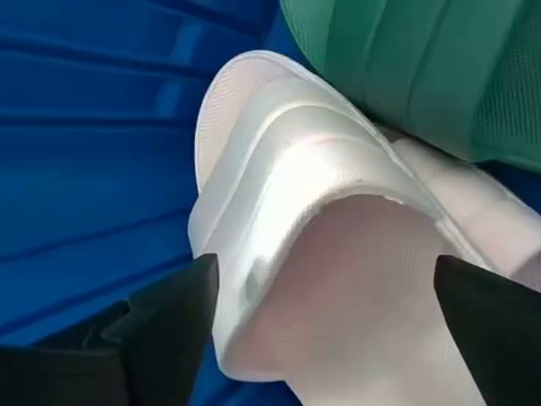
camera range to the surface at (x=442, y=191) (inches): 5.4
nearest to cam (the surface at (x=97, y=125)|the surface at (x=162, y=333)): surface at (x=162, y=333)
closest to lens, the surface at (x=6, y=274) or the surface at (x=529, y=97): surface at (x=529, y=97)
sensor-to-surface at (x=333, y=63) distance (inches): 6.6
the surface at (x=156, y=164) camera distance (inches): 8.1
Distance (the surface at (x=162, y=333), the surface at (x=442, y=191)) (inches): 4.5
